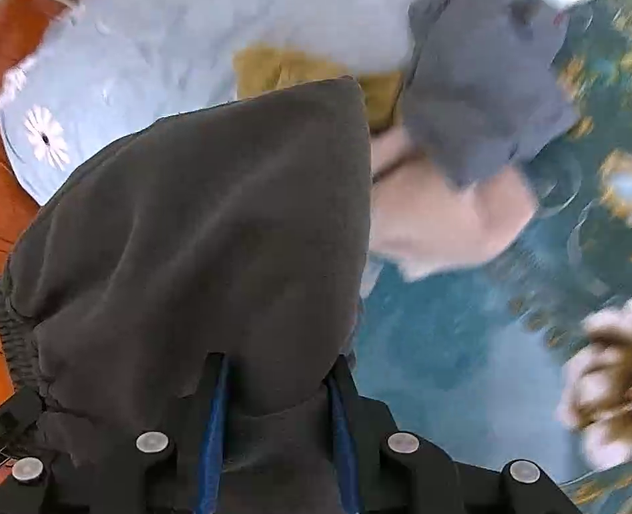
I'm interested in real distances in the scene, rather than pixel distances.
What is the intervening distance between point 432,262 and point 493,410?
0.592 ft

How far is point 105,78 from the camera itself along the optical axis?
0.721m

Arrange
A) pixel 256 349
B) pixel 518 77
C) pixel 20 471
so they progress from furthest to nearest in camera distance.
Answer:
pixel 518 77
pixel 256 349
pixel 20 471

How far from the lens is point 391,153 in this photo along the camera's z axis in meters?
0.446

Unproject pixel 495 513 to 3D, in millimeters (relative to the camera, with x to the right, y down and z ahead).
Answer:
(36, 48, 62)

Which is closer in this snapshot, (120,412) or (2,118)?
(120,412)

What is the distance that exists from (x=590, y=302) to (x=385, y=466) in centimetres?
39.0

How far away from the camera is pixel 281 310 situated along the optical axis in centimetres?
10.8

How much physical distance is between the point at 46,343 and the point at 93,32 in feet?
3.146

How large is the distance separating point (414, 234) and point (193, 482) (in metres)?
0.411

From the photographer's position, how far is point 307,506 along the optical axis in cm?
9.7

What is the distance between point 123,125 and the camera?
0.717m

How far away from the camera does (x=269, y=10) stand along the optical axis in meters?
0.698

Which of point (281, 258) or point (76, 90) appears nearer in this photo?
point (281, 258)

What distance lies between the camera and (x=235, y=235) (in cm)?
11.1

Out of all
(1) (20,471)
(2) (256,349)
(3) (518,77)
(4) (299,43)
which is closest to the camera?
(1) (20,471)

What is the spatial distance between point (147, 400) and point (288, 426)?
0.157 ft

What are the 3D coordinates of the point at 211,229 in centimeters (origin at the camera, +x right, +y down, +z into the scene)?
(-2.9, -0.8, 11.2)

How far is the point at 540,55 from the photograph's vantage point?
0.386 m

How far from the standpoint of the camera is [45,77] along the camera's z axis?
74.2cm

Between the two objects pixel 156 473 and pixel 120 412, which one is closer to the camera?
pixel 156 473

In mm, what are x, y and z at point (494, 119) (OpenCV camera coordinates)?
(197, -146, 399)

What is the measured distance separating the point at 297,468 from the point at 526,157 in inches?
16.30
